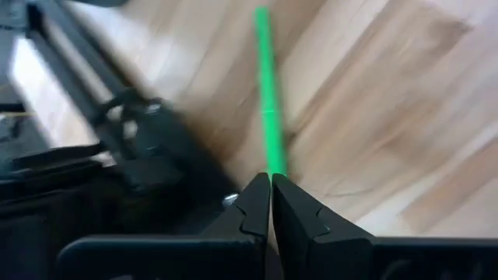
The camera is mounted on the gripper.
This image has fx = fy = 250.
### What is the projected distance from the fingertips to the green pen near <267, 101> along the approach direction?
around 90 millimeters

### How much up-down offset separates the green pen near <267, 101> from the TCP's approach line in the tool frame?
up 19 millimeters

